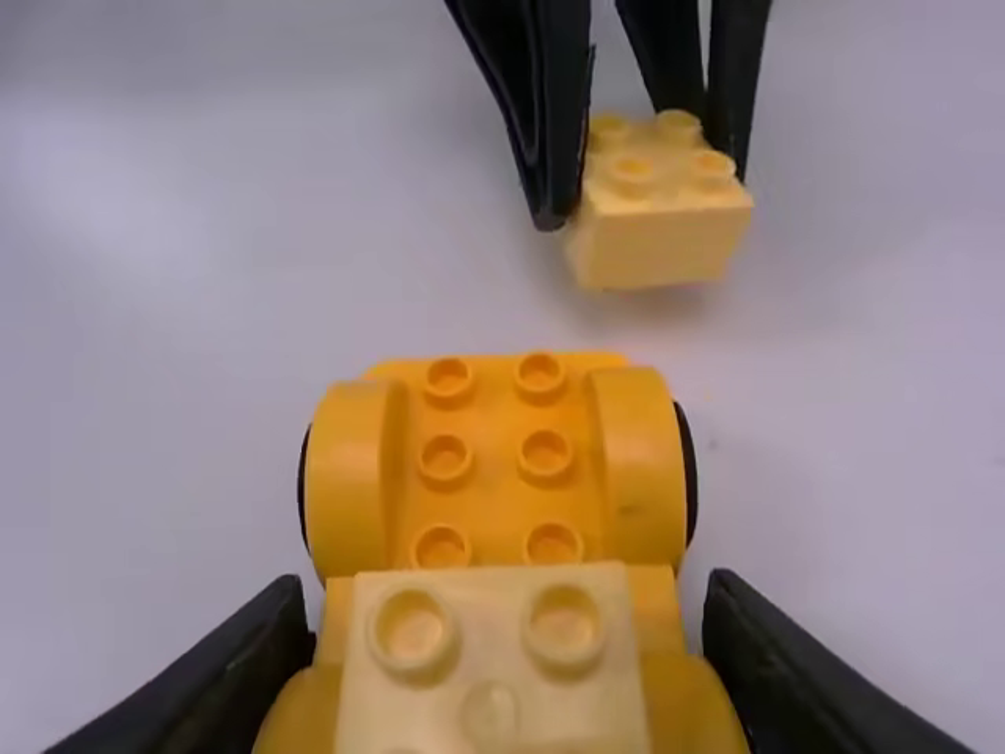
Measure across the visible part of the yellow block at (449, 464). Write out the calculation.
Actual span ≈ 5.4 cm
Edge pixels: (307, 470), (682, 456)
Span in the image = √((682 − 307)² + (470 − 456)²) = 375 px
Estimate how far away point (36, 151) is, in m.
0.21
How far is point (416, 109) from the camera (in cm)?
20.9
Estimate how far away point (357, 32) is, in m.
0.25
